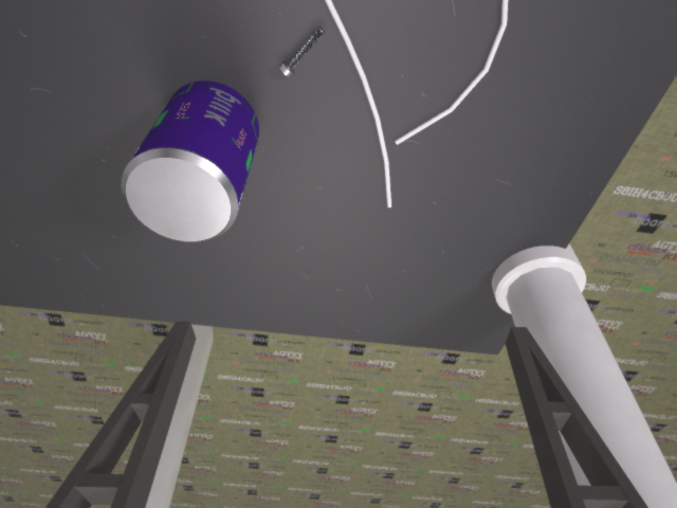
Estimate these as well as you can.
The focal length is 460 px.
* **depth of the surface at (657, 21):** 13 inches
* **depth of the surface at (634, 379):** 78 inches
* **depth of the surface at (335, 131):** 15 inches
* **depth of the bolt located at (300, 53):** 13 inches
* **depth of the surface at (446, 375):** 78 inches
